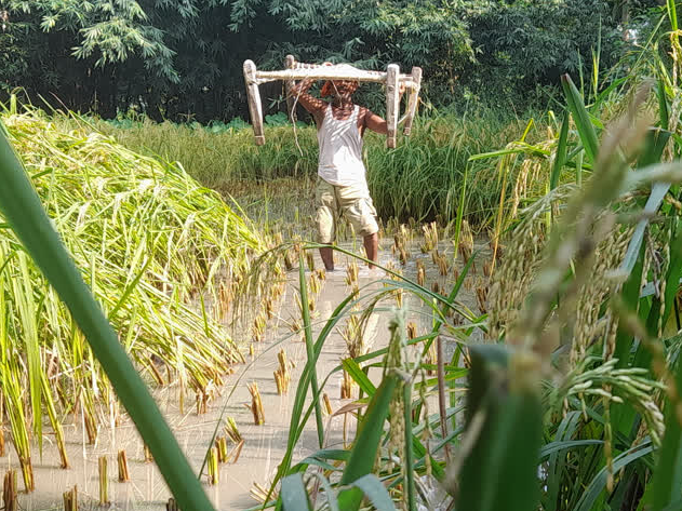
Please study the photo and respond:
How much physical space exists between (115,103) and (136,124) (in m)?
11.8

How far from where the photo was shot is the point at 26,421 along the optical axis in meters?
2.67

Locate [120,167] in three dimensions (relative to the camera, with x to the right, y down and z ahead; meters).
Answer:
(-1.34, -0.53, 4.49)

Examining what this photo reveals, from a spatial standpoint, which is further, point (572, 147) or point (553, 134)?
point (553, 134)

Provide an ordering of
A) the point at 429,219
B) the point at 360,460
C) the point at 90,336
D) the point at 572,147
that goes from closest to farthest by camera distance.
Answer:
1. the point at 90,336
2. the point at 360,460
3. the point at 572,147
4. the point at 429,219

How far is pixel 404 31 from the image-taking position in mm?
17360

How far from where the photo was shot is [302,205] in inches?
331

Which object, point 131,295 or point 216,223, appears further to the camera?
point 216,223

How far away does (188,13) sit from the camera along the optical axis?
19.7m

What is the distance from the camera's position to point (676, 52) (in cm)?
138

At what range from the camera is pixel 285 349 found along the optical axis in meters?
3.92

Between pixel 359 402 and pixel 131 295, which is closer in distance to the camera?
pixel 359 402

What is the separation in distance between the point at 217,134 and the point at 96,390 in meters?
9.49

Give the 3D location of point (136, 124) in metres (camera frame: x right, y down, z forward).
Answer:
(-3.08, -1.97, 11.12)

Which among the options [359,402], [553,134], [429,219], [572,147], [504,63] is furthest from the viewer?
[504,63]

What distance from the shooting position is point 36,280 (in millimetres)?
2756

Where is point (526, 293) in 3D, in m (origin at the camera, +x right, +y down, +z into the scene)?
(0.15, 0.03, 0.62)

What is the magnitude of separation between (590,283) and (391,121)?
483cm

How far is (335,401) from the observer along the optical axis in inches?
125

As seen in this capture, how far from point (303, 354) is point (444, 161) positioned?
3798 mm

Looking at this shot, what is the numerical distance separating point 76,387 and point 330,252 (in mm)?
2758

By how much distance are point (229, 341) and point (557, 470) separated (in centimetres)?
273

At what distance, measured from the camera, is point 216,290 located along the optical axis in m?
4.69
